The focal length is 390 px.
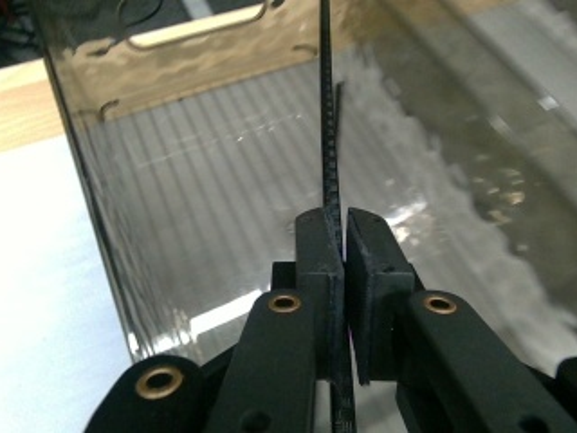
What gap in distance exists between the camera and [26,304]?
0.633ft

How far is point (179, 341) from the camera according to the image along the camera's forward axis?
0.609 feet

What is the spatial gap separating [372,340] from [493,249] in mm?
164

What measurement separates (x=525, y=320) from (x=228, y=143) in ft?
0.621

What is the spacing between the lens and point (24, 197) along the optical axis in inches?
8.61

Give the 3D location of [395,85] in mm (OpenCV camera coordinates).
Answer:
(73, -88, 262)

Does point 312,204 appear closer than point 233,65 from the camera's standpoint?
Yes

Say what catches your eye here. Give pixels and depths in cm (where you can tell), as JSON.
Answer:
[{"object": "thin black stick", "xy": [330, 136]}, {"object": "bin", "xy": [91, 181], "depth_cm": 14.1}]

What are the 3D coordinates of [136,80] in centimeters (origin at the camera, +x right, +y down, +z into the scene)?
(-9.2, -8.3, 24.1)

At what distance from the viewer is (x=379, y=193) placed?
8.76 inches

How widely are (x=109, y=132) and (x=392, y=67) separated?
0.624 ft

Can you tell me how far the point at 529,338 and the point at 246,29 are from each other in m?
0.237

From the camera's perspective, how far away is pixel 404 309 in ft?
0.234

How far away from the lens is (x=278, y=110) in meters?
0.248

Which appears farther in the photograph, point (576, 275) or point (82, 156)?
point (576, 275)

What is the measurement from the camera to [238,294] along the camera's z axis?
0.643 ft

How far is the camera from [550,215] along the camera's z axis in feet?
0.726

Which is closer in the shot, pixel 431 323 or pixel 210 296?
pixel 431 323
